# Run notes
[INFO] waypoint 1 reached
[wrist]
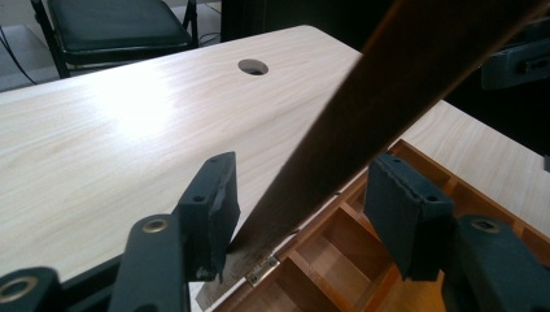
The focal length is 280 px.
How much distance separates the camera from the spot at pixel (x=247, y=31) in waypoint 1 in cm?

114.8

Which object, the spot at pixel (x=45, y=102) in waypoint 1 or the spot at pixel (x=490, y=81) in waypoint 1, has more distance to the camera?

spot at pixel (x=45, y=102) in waypoint 1

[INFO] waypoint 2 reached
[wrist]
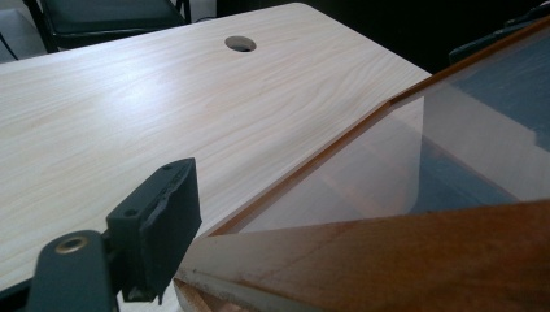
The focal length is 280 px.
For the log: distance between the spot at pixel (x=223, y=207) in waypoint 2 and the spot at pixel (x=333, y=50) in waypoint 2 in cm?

36.3

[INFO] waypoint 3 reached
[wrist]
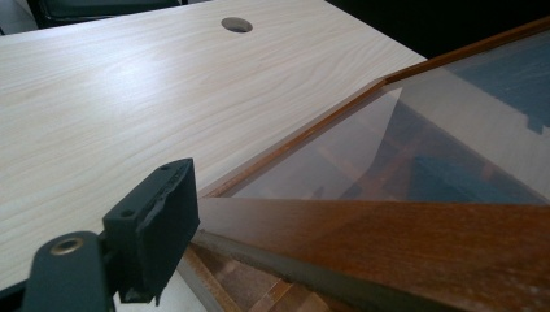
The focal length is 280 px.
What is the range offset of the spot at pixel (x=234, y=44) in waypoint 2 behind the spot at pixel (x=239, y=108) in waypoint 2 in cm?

10.1

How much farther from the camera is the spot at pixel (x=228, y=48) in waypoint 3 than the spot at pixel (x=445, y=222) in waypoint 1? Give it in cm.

32.0

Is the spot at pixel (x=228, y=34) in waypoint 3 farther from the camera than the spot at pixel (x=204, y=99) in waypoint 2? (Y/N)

Y

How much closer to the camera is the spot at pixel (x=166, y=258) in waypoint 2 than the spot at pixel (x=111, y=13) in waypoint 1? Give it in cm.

86.5

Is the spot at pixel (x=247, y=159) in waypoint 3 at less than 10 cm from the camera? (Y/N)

N

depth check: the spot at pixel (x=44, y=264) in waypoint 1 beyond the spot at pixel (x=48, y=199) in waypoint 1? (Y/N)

N

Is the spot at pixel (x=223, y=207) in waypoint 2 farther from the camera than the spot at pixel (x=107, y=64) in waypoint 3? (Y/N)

N

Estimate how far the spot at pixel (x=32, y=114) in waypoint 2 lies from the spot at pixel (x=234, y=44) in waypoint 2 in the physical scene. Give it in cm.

27.6

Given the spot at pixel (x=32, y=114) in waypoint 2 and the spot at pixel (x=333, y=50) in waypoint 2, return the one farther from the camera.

spot at pixel (x=333, y=50) in waypoint 2

